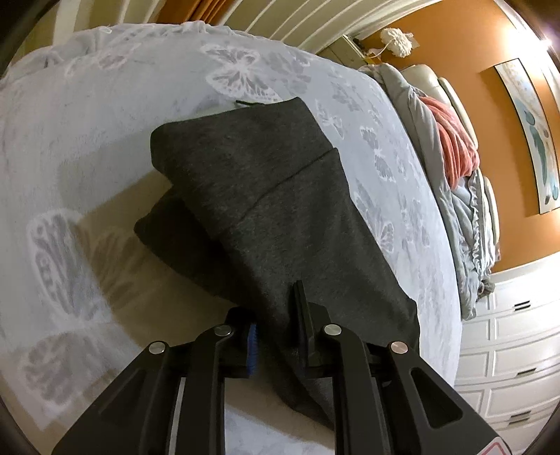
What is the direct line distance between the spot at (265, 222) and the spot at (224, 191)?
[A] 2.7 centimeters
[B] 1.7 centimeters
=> A
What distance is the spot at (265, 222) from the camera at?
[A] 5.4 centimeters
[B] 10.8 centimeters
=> B
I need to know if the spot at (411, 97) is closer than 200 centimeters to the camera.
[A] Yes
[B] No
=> A
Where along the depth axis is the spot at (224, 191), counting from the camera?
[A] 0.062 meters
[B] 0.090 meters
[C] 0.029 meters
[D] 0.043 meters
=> B
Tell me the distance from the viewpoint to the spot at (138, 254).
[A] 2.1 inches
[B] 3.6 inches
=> B
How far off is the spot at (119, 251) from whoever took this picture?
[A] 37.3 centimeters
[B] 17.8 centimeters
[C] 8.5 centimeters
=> C
